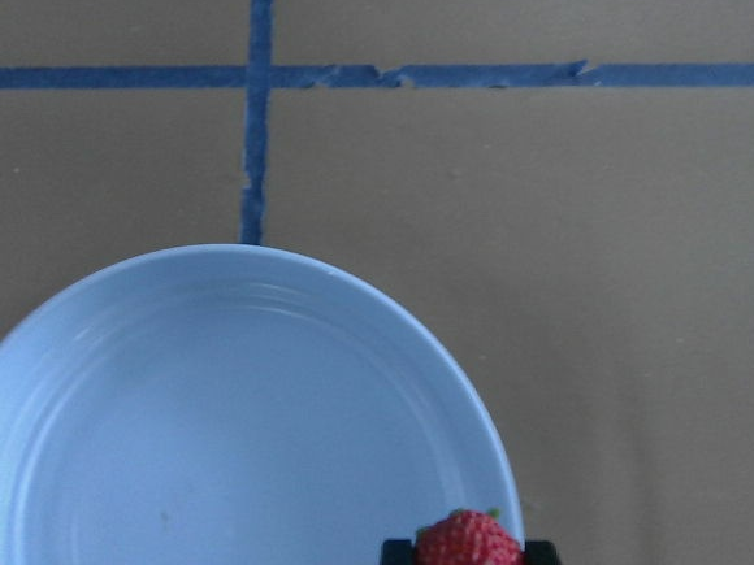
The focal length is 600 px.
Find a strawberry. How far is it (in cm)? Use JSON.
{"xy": [469, 538], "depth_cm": 13.6}
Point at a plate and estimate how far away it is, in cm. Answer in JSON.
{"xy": [215, 403], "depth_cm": 22.7}
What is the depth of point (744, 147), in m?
0.235
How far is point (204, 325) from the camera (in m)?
0.229
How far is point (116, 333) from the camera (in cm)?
22.3
